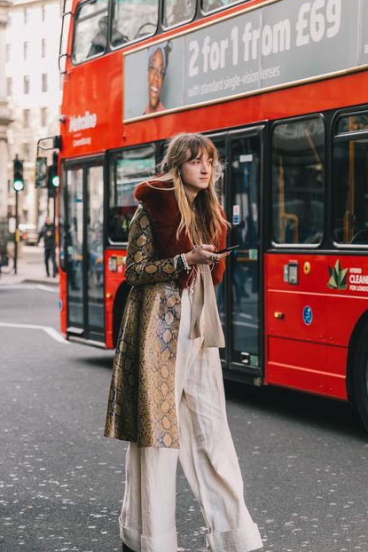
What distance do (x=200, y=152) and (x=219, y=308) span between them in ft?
17.5

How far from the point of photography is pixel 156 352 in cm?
514

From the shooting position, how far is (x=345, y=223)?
8.67 m

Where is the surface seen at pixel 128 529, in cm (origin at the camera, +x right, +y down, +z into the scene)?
(-23, 105, 524)

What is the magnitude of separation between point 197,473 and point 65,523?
4.20ft

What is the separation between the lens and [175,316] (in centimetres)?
517

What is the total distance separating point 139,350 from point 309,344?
163 inches

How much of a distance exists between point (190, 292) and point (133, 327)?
0.90ft

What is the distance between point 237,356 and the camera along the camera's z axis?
33.6 ft

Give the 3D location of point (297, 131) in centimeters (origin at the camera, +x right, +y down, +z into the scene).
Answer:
(83, -106, 929)

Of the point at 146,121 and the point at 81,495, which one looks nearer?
the point at 81,495

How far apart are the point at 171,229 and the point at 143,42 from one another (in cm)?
715

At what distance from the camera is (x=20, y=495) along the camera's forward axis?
22.4 feet

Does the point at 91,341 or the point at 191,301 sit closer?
the point at 191,301

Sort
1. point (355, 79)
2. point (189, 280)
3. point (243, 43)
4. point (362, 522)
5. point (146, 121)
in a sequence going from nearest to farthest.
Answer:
point (189, 280) < point (362, 522) < point (355, 79) < point (243, 43) < point (146, 121)

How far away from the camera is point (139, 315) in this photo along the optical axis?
5.23m

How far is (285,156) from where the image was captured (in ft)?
31.1

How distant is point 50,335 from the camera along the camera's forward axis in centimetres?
1770

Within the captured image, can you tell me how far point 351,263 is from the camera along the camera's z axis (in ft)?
27.9

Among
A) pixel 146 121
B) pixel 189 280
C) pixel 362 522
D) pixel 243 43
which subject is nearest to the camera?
pixel 189 280

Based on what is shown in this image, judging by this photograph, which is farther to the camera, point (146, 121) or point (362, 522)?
point (146, 121)

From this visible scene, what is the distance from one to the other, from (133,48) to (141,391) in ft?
25.1

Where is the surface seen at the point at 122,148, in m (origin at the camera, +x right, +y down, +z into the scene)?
(-0.61, -1.26, 12.57)
